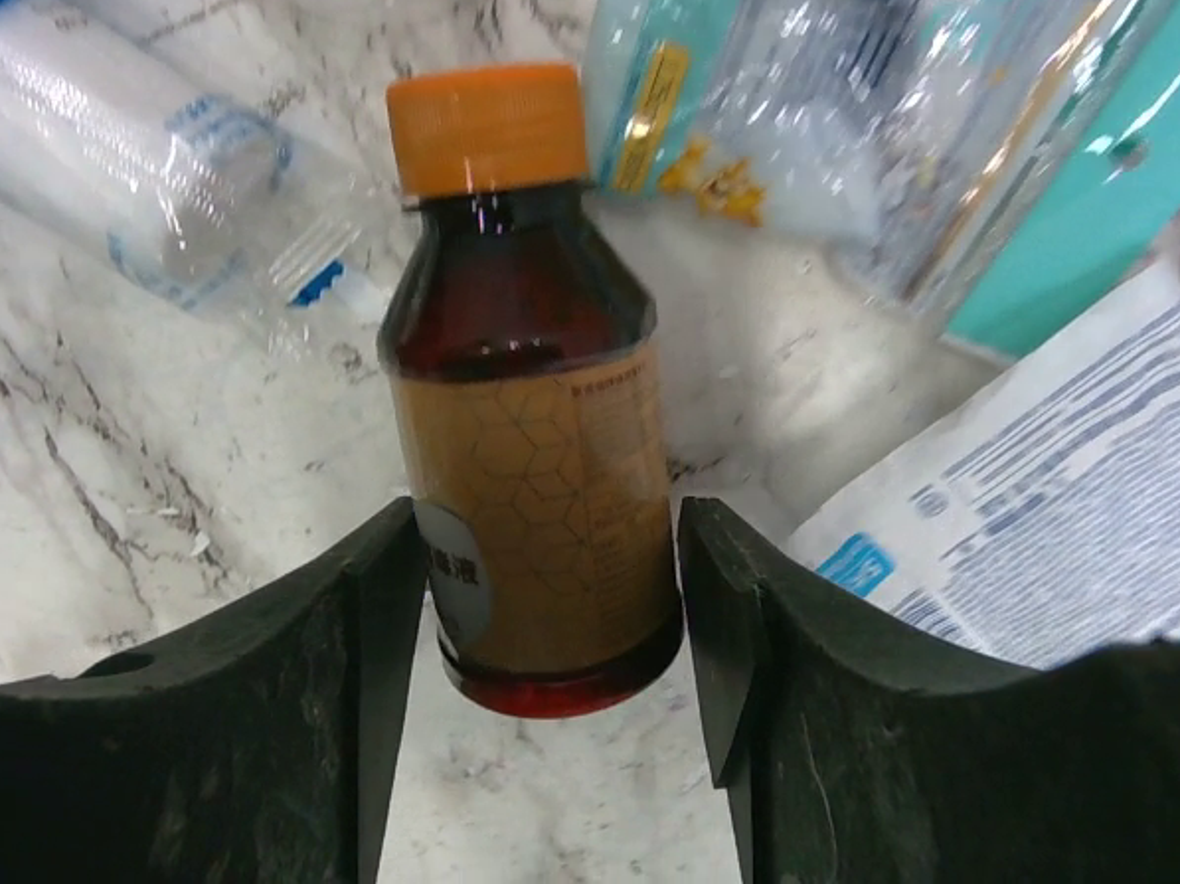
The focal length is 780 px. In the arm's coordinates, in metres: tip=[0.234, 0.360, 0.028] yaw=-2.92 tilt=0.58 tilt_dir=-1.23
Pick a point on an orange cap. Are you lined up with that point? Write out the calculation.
Orange cap: at (495, 127)
Where the gripper would land: (553, 508)
Gap right in the image ≈ -0.003 m
Gap up in the image ≈ 0.066 m
Image right, in the arm's axes = (cos(yaw), sin(yaw)) = (cos(-2.92), sin(-2.92)) = (-0.976, -0.220)
Image up, in the arm's axes = (-sin(yaw), cos(yaw)) = (0.220, -0.976)
Move = gap right × image right + gap up × image up = -0.003 × (-0.976, -0.220) + 0.066 × (0.220, -0.976) = (0.017, -0.064) m
Target = tip + move = (0.234, 0.360) + (0.017, -0.064) = (0.251, 0.296) m
Distance to move = √(0.017² + (-0.064)²) = 0.066 m
Lined up (within 0.02 m)? 0.066 ≥ 0.02, so no
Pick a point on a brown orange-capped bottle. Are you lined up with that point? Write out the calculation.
Brown orange-capped bottle: at (516, 354)
Where the gripper would land: (553, 508)
Gap right in the image ≈ -0.001 m
Gap up in the image ≈ 0.038 m
Image right, in the arm's axes = (cos(yaw), sin(yaw)) = (cos(-2.92), sin(-2.92)) = (-0.976, -0.220)
Image up, in the arm's axes = (-sin(yaw), cos(yaw)) = (0.220, -0.976)
Move = gap right × image right + gap up × image up = -0.001 × (-0.976, -0.220) + 0.038 × (0.220, -0.976) = (0.009, -0.037) m
Target = tip + move = (0.234, 0.360) + (0.009, -0.037) = (0.243, 0.323) m
Distance to move = √(0.009² + (-0.037)²) = 0.038 m
Lined up (within 0.02 m)? 0.038 ≥ 0.02, so no
